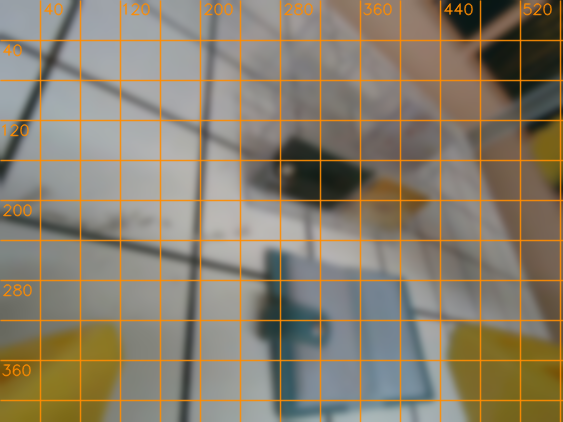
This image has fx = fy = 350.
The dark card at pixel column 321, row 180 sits 27.3 cm from the camera.
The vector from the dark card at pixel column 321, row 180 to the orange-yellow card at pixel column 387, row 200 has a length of 8.4 cm.
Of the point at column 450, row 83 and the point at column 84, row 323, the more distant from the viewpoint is the point at column 450, row 83.
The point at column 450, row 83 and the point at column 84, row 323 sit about 82.1 cm from each other.
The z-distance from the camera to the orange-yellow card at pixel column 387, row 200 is 32.2 cm.
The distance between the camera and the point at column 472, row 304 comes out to 44.2 cm.
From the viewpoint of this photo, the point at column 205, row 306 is 19.6 cm away.
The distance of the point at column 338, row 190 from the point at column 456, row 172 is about 45.8 cm.
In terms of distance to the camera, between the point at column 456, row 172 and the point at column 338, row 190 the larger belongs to the point at column 456, row 172.
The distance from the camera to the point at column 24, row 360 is 7.1 cm.
